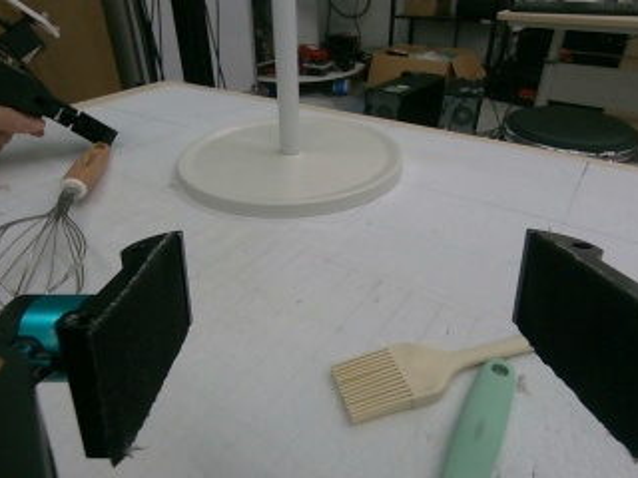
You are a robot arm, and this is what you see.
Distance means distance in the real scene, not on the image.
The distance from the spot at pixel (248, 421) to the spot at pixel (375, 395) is 5.6 centimeters.
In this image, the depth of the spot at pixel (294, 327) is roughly 23.0 centimeters.
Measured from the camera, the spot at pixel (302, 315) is 23.8 centimeters away.
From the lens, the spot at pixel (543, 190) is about 35.8 centimeters away.
